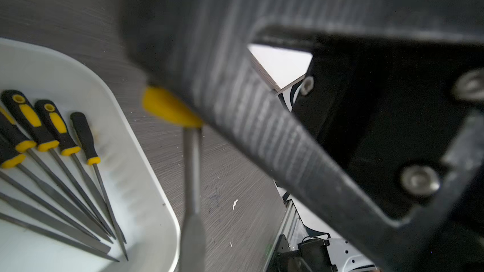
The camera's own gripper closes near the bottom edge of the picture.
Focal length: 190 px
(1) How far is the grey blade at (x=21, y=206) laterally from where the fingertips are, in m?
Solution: left: 0.20
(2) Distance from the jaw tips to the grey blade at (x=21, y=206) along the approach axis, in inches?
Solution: 3
